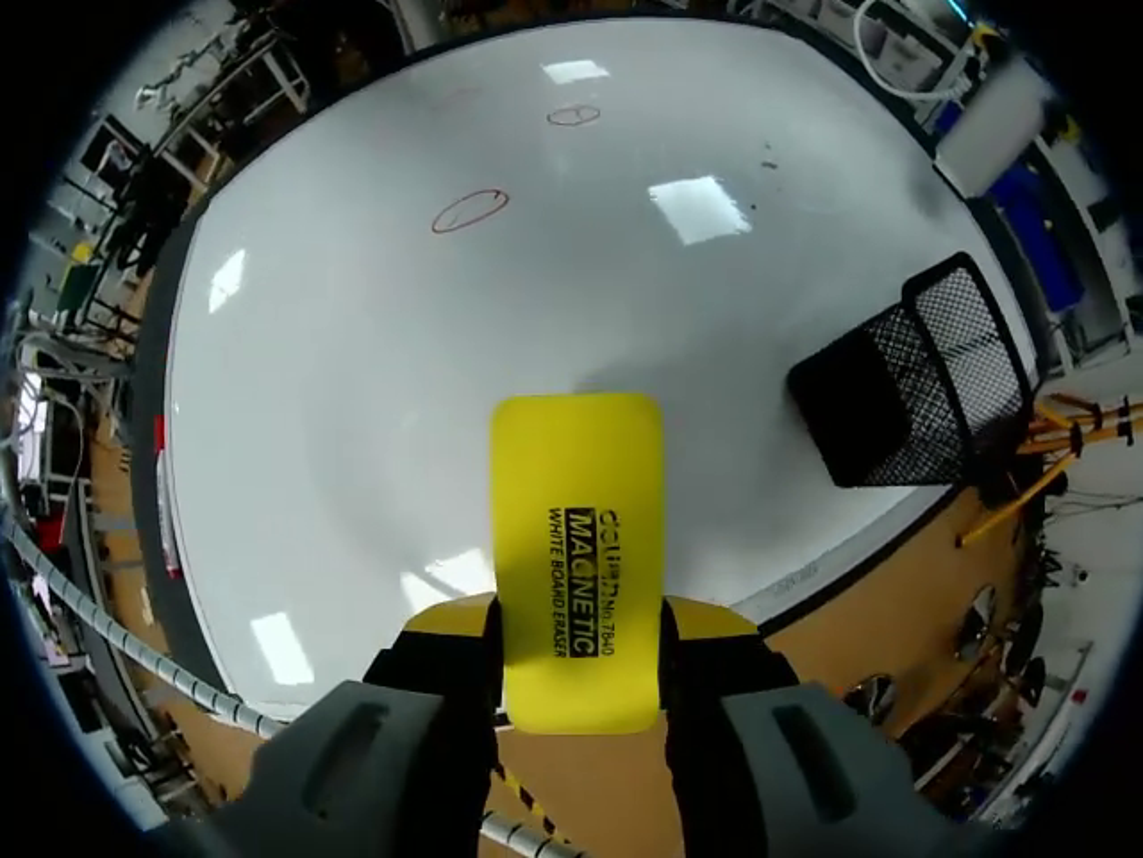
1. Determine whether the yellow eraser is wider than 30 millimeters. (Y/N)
Y
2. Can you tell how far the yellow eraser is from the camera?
~95 millimeters
